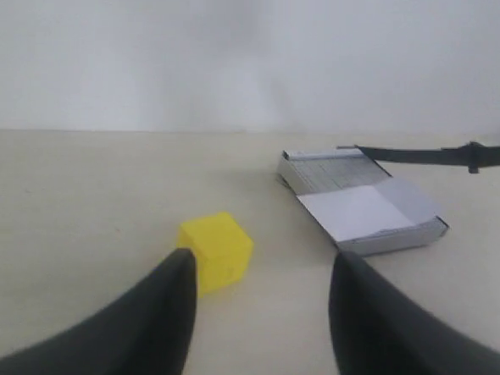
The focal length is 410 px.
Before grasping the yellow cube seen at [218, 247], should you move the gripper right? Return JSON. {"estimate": false}
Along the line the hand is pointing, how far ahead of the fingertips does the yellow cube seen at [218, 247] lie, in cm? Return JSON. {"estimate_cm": 28.0}
